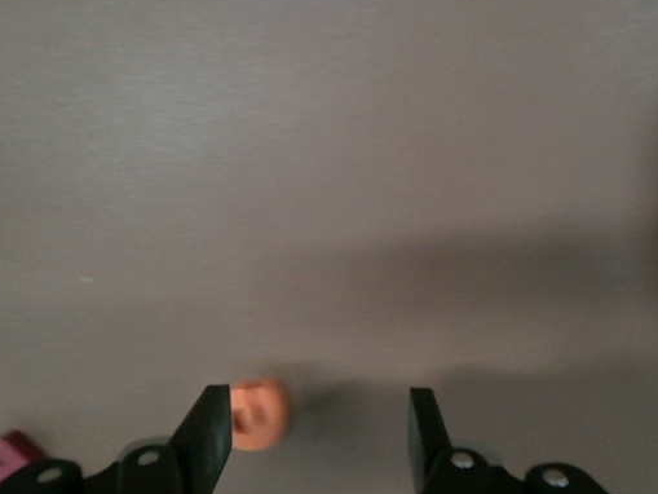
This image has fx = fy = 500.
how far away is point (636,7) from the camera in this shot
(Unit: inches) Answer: 6.4
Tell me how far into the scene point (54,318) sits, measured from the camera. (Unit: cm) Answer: 20.2
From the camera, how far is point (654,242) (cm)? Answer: 17.2
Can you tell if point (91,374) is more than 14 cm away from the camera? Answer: yep
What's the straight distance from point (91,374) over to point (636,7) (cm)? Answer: 24.3
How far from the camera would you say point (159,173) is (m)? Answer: 0.190
